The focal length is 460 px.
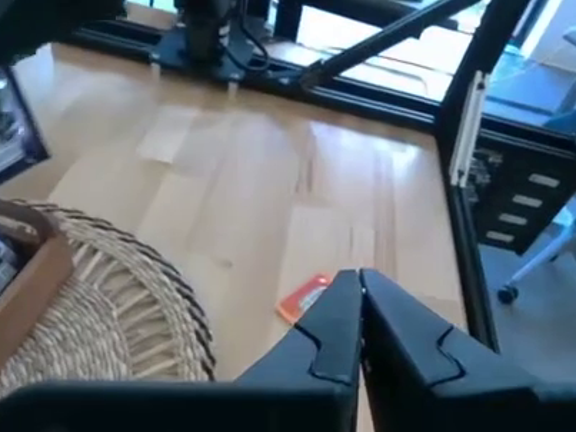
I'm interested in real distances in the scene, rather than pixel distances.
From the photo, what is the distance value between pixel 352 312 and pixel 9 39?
239 millimetres

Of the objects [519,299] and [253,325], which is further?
[519,299]

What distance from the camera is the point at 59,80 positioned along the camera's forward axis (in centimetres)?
60.1

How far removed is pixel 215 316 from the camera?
0.399 metres

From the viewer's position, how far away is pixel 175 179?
20.12 inches

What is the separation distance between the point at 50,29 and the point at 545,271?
173.9cm

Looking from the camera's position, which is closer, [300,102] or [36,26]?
[36,26]

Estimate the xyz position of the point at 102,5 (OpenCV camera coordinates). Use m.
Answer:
(-0.104, -0.118, 0.264)

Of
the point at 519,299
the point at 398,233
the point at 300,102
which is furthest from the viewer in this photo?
the point at 519,299

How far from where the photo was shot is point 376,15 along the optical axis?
3.036 ft

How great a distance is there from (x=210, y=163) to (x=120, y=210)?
0.119 m

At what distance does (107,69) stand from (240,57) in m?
0.180

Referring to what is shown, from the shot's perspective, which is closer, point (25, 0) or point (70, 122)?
point (25, 0)

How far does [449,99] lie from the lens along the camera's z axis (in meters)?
0.628

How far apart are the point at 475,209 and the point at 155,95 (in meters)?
0.503

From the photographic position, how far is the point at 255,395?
35 millimetres

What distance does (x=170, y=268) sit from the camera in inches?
16.69

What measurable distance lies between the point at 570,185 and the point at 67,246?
26.01 inches

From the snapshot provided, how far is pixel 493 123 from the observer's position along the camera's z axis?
2.169ft

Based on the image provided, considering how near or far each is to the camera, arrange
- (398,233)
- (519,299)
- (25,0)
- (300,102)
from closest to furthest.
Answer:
(25,0) < (398,233) < (300,102) < (519,299)

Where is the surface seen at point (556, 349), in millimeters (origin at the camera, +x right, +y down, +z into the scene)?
(831, 413, 1374)

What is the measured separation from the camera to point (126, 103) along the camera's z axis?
23.39 inches

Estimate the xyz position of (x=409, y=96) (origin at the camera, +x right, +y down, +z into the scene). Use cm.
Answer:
(17.8, -17.4, 66.6)
